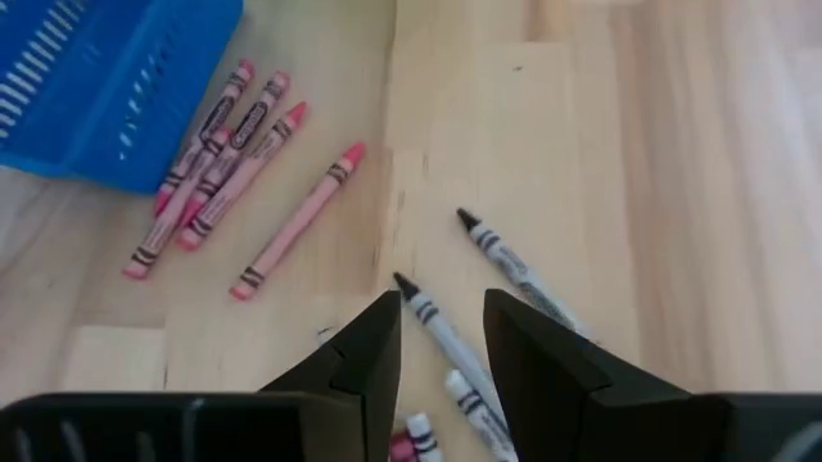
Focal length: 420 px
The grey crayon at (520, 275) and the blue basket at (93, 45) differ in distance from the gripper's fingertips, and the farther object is the blue basket.
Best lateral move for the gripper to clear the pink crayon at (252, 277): right.
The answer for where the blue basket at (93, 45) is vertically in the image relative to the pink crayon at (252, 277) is up.
